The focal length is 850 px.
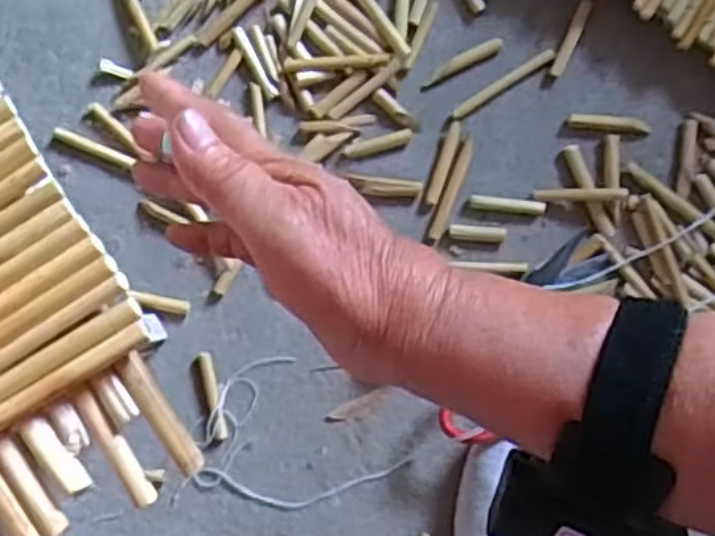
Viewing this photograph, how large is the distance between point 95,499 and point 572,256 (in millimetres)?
349

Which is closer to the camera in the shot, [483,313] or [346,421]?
[483,313]

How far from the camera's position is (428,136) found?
1.826 ft

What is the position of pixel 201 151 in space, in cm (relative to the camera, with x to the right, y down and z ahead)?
(-5.4, -4.0, 28.9)

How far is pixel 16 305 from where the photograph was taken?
30.1 centimetres

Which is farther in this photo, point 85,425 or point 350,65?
point 350,65

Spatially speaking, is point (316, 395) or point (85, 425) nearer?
point (85, 425)

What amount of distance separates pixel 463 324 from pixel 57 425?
15.3cm

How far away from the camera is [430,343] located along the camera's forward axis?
0.921 feet

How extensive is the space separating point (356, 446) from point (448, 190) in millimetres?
178

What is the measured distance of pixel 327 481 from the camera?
0.556 m

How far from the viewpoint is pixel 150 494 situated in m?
0.310

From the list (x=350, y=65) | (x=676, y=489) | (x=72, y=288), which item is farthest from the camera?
(x=350, y=65)

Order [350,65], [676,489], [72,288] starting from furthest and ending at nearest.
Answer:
[350,65] → [72,288] → [676,489]

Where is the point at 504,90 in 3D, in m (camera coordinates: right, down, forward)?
(0.096, -0.117, 0.558)

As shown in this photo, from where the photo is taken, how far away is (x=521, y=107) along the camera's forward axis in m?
0.558

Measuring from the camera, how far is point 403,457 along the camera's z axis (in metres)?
0.553

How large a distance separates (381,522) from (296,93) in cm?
28.7

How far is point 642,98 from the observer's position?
563 millimetres

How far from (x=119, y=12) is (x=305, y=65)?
0.130 metres

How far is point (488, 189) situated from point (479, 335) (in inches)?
11.51

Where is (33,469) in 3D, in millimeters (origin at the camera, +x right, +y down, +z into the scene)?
(-120, 75, 310)

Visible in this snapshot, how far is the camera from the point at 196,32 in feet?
1.833
